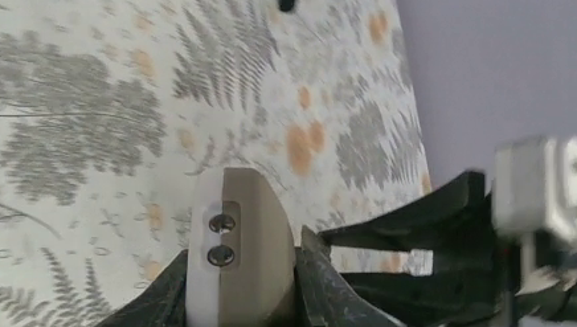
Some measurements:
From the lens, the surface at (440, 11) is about 822 mm away.
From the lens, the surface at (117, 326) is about 91 mm away.
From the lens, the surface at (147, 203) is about 344 mm away.
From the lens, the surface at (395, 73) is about 773 mm away.
